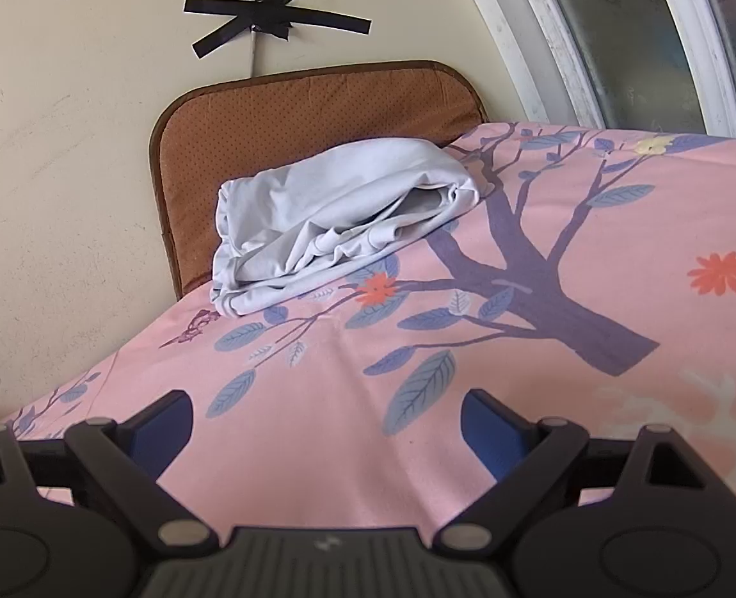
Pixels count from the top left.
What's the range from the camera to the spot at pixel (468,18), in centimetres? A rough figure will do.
~51 centimetres.
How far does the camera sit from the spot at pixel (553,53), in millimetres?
~495 millimetres.
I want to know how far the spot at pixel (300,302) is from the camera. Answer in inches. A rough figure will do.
~13 inches.
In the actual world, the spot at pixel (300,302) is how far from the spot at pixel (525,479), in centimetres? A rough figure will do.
~26 centimetres.
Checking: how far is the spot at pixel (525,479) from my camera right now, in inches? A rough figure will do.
~3 inches.
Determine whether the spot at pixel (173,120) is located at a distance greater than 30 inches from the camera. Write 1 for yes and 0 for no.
0
